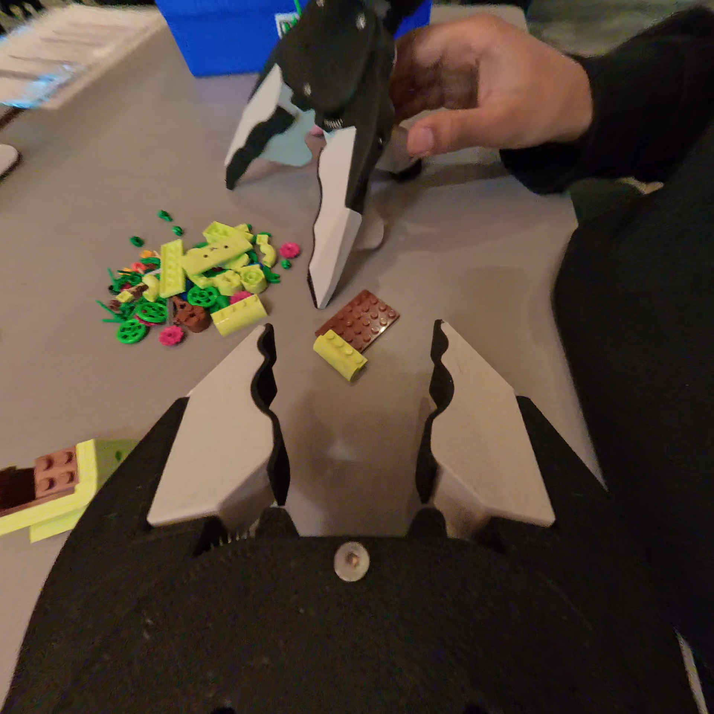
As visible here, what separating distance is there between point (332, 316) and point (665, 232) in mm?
183

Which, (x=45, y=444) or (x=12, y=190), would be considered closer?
(x=45, y=444)

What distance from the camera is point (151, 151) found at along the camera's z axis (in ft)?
0.98

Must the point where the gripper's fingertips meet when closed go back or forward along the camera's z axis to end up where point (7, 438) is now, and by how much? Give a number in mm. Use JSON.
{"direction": "forward", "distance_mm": 20}

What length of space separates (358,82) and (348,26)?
2.9 cm

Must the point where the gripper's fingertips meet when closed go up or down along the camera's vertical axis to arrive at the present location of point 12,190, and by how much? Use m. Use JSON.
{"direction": "up", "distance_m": 0.140}

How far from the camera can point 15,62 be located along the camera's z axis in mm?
402

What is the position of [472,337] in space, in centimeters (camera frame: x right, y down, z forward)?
(7.5, -1.3, 19.3)

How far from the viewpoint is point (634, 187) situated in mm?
255

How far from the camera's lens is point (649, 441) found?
5.10 inches

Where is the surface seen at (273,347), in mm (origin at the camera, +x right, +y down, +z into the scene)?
(-36, -4, 130)

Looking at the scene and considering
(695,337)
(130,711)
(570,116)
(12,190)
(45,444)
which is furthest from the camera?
(12,190)

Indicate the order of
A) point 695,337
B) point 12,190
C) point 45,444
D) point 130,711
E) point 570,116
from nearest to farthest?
point 130,711 < point 695,337 < point 45,444 < point 570,116 < point 12,190

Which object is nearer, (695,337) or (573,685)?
(573,685)

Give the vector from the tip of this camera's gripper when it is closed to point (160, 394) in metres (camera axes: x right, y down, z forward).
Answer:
(-0.119, 0.037, 0.029)

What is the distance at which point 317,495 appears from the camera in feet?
0.51

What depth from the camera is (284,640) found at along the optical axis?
0.137 ft

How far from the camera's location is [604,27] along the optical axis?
201.2 centimetres

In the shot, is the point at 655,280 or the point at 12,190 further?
the point at 12,190

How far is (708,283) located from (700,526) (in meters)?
0.10

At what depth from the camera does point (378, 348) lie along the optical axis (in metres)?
0.19

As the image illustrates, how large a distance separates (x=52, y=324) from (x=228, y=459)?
23.1cm

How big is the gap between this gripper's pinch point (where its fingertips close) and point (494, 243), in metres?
0.15

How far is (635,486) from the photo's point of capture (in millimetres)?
131

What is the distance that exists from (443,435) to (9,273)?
339 millimetres

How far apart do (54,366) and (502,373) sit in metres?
0.28

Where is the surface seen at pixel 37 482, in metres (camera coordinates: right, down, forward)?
(-0.130, 0.051, 0.121)
